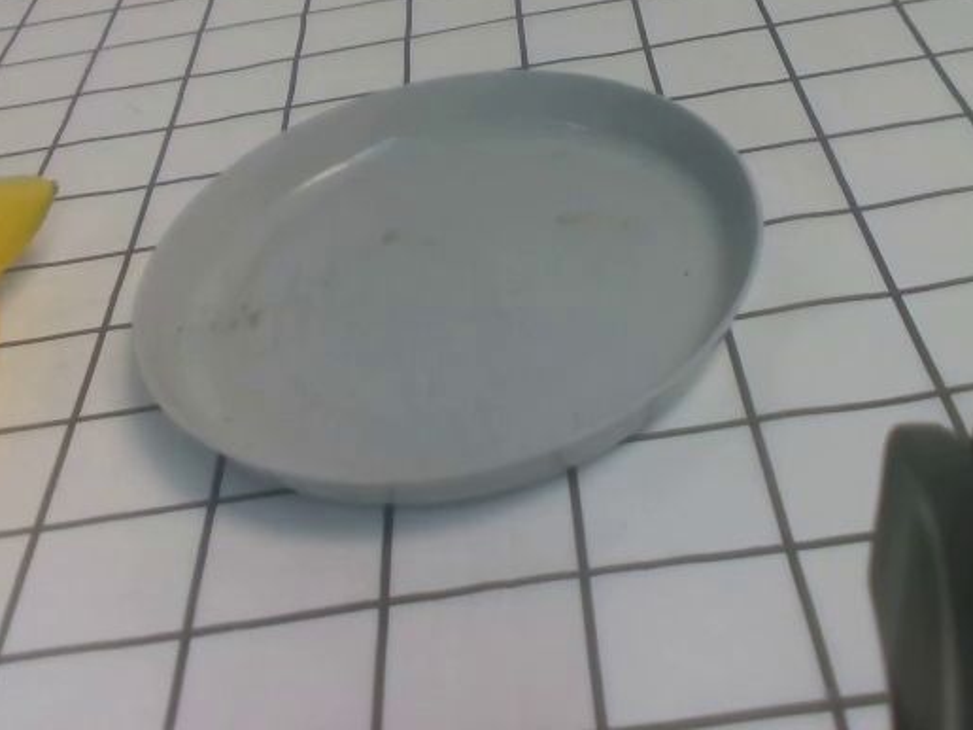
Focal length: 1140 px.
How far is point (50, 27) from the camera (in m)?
0.56
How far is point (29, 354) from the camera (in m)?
0.37
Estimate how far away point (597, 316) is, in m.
0.34
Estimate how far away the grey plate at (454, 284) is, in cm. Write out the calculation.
True size ≈ 18.6 cm
Edge pixels: (139, 357), (761, 221)
Size in pixels = √((761 - 139)² + (357 - 221)²) = 637 px
Distance from the camera = focal length · true size / size in pixels = 1140 · 18.6 / 637 = 33.3 cm
